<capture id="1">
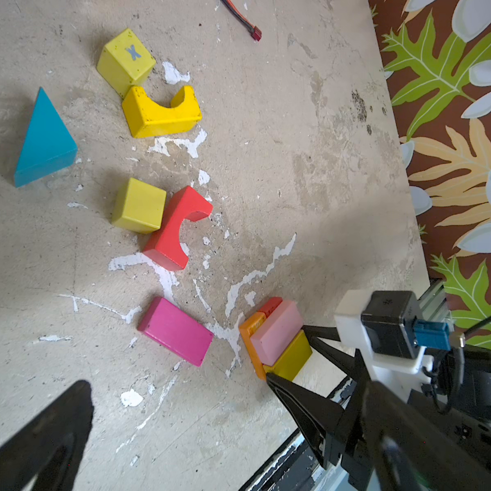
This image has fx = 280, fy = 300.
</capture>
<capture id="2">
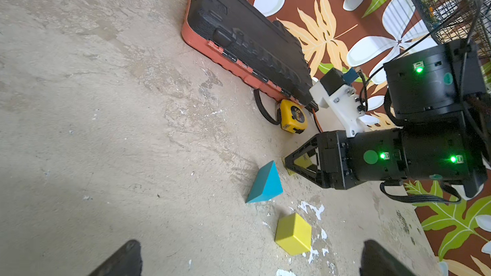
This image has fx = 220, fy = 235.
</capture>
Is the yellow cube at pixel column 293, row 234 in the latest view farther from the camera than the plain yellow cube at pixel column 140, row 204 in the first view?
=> yep
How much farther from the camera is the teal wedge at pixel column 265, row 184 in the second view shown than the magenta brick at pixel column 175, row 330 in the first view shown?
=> 36 millimetres
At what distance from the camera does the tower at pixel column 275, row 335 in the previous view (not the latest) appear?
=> about 271 millimetres
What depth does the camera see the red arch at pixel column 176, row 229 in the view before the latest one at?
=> about 220 millimetres
